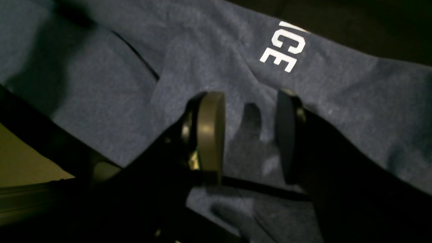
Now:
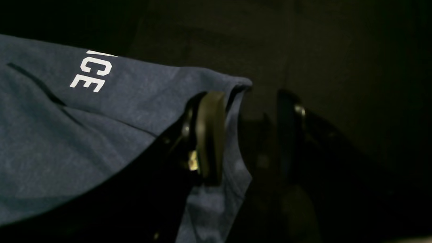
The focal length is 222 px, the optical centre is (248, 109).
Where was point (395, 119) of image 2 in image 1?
out of view
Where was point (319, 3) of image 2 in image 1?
out of view
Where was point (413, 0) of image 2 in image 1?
out of view
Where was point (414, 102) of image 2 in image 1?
out of view
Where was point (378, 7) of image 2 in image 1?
out of view
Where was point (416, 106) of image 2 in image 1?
out of view
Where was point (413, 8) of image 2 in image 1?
out of view
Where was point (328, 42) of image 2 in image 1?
out of view
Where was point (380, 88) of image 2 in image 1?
out of view
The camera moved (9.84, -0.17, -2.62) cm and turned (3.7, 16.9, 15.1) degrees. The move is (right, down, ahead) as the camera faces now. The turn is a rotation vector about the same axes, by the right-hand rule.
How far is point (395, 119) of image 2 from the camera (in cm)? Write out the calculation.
Same point in image 1: out of view, so can't triangulate
Estimated depth ≈ 36.2 cm
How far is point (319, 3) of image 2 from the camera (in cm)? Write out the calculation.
Same point in image 1: out of view, so can't triangulate
Estimated depth ≈ 40.1 cm
